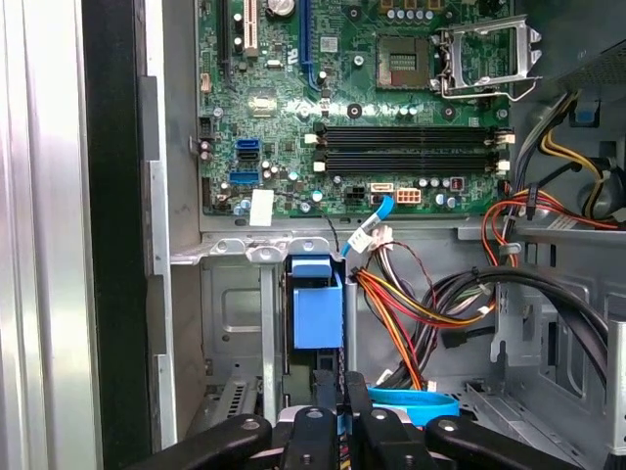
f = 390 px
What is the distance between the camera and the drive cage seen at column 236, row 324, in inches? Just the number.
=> 12.7
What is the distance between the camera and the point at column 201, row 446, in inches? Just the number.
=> 3.7
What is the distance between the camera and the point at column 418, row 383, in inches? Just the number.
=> 10.1
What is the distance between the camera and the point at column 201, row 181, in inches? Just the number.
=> 11.7
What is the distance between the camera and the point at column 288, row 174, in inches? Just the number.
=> 11.8
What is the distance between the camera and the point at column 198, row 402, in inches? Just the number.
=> 10.8
